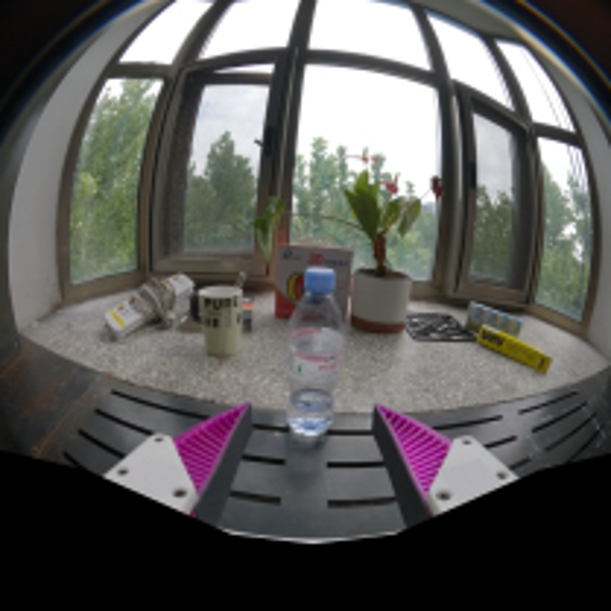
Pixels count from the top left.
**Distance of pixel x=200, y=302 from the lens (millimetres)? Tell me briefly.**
Measured from the camera, pixel x=200, y=302 is 480 mm away.

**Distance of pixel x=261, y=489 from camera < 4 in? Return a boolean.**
False

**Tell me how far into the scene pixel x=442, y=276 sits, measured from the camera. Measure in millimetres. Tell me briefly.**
The camera is separated from pixel x=442, y=276 by 1009 mm.

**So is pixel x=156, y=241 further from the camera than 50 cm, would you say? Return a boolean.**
True

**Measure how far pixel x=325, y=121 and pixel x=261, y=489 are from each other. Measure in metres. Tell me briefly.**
Straight-line distance, pixel x=325, y=121 to pixel x=261, y=489: 1.167 m.

